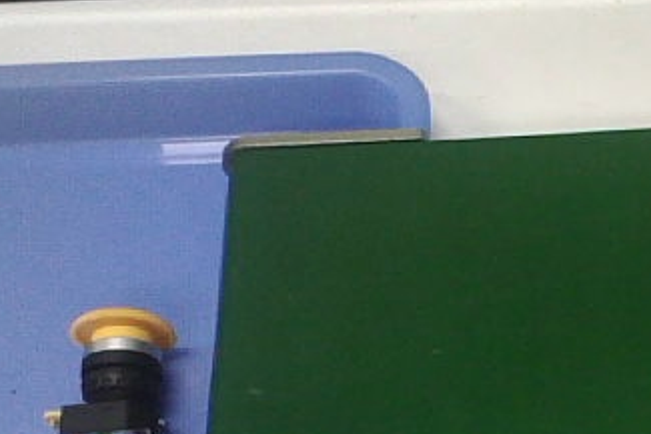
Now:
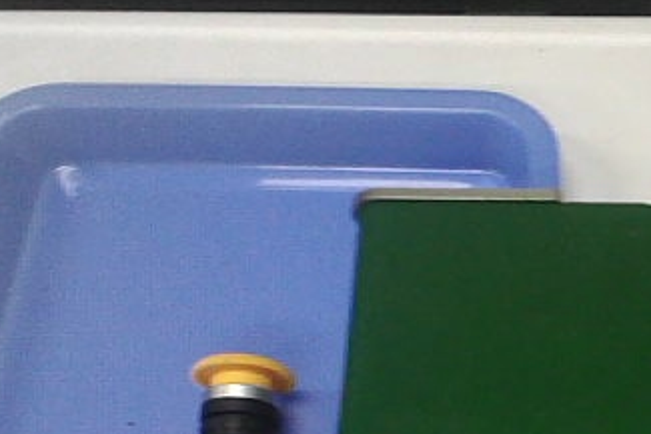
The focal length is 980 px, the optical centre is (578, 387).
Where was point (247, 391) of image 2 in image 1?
[126, 343]
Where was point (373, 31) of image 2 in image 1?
[244, 10]
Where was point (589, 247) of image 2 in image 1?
[452, 178]
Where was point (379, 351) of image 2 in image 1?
[249, 285]
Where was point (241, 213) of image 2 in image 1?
[118, 185]
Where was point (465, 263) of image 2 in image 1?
[331, 200]
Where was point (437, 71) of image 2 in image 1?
[309, 43]
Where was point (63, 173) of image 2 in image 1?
out of view
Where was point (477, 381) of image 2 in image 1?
[347, 306]
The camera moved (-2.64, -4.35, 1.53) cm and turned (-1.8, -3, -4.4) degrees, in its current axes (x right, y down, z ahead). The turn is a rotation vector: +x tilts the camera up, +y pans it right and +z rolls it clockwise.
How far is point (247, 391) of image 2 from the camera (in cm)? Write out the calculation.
Match in image 1: (126, 343)
Lens distortion: small
With the camera's turn undone = (126, 343) rotated by (1.8, 3, 4.4) degrees = (192, 281)
Parallax in y = 281 - 391 = -110 px
Pixels from centre = 281 - 387 = -106 px
Depth = (focal length × move down - pixels from centre × move ahead) / parallax = (980 × (-4.35) - (-106) × 1.53) / (-110) = (-4263 - (-162.18)) / (-110) = -4100.82 / (-110) = 37.3 cm
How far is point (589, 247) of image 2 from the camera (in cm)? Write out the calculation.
Match in image 1: (452, 178)
Lens distortion: small
With the camera's turn undone = (452, 178) rotated by (1.8, 3, 4.4) degrees = (521, 140)
Parallax in y = 140 - 247 = -107 px
Pixels from centre = 140 - 387 = -247 px
Depth = (focal length × move down - pixels from centre × move ahead) / parallax = (980 × (-4.35) - (-247) × 1.53) / (-107) = (-4263 - (-377.91)) / (-107) = -3885.09 / (-107) = 36.3 cm
